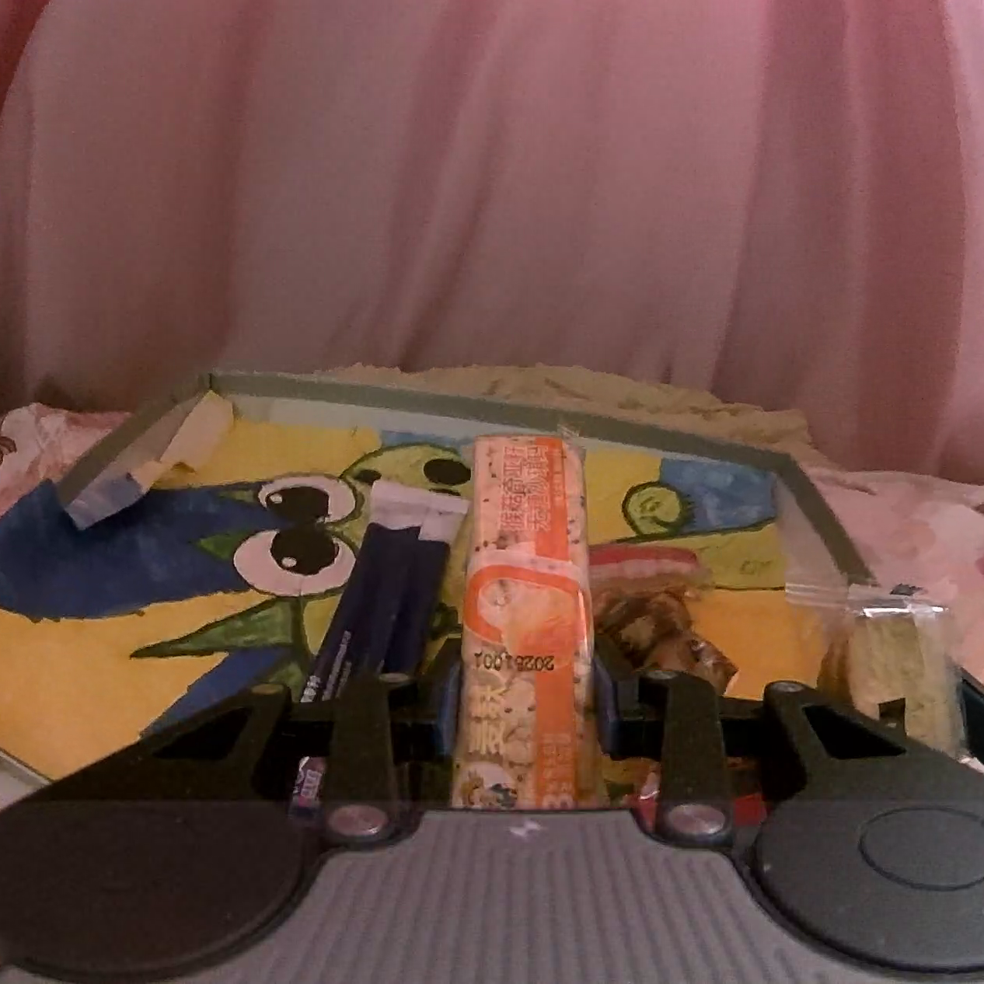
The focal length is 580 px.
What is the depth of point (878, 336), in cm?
38.6
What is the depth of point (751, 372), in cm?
44.5
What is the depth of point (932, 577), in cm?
23.2
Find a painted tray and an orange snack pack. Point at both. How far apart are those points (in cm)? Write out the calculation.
Painted tray: at (819, 511), depth ≈ 26.4 cm
Orange snack pack: at (528, 596), depth ≈ 14.1 cm
Difference across the image ≈ 14.9 cm
Depth difference = 26.4 - 14.1 = 12.3 cm
Distance = √(difference across the image² + depth difference²) = √(14.9² + 12.3²) = 19.3 cm
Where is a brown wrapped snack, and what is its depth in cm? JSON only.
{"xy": [660, 635], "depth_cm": 18.9}
